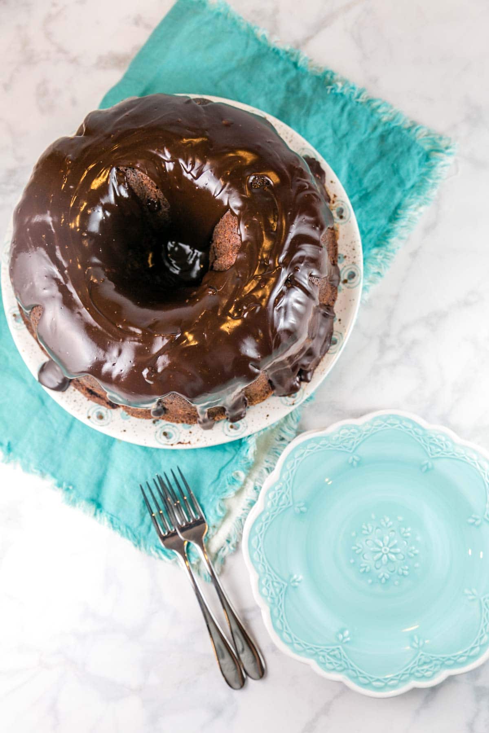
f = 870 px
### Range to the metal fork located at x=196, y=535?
69.5 cm

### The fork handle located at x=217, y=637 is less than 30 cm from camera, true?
nope

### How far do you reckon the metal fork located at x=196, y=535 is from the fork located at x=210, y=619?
6.9 cm

